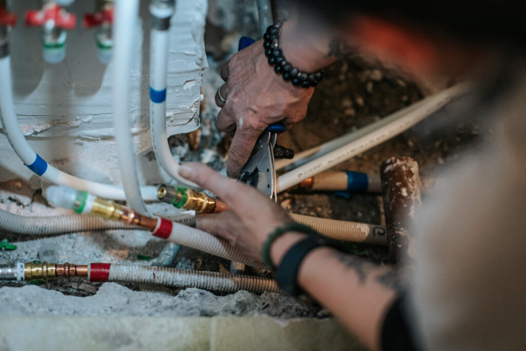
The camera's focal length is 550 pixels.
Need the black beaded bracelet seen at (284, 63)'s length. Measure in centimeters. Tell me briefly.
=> Estimated 6.9 centimeters.
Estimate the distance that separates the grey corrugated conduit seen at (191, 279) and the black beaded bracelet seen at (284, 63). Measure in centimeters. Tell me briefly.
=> Somewhere around 24.4 centimeters.
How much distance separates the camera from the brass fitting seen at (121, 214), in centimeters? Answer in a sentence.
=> Its depth is about 49.3 centimeters.
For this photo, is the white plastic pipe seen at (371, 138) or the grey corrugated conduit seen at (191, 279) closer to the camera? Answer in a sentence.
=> The nearer one is the grey corrugated conduit.
